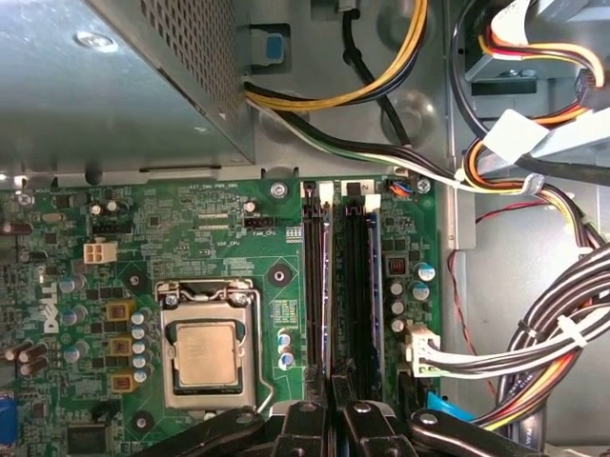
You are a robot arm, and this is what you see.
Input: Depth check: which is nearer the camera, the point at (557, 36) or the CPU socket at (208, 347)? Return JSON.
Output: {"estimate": "point at (557, 36)"}
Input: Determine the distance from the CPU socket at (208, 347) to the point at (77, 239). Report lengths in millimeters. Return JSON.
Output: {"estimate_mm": 89}
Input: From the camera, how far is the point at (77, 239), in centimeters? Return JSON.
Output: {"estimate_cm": 20}
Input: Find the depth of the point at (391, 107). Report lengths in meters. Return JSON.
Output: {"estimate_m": 0.20}
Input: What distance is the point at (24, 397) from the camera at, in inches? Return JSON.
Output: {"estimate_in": 8}
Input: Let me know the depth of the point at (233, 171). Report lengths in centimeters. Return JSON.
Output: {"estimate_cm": 20}
